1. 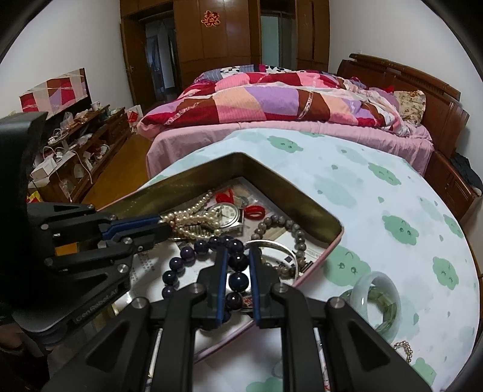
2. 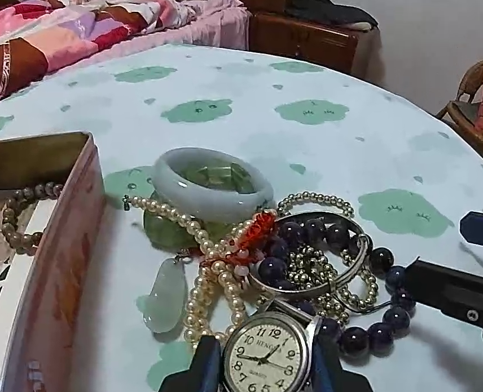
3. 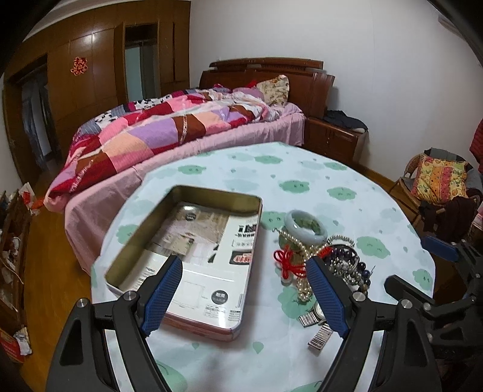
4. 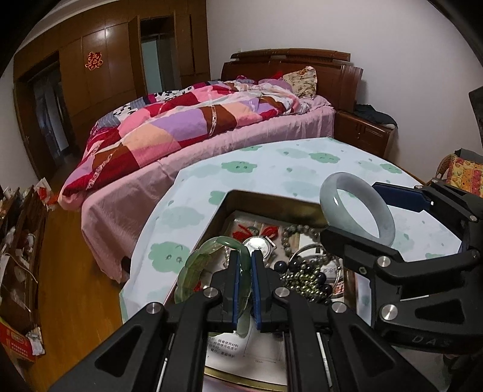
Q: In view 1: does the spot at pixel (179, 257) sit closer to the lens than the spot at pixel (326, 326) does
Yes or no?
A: No.
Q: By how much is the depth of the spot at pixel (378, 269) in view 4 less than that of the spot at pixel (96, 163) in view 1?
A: 50.3 inches.
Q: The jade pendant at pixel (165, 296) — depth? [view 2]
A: Roughly 6.1 inches.
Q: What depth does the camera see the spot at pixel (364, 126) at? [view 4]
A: Roughly 47.1 inches.
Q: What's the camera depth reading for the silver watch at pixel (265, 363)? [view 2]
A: Roughly 4.2 inches.
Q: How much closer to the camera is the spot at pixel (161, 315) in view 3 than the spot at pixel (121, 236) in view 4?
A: 23.2 inches.
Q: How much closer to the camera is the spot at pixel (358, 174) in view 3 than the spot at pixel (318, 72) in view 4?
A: 36.0 inches.
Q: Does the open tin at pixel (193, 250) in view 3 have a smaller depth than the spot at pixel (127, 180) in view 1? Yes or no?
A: Yes.
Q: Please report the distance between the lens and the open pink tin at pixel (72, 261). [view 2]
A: Roughly 5.9 inches.
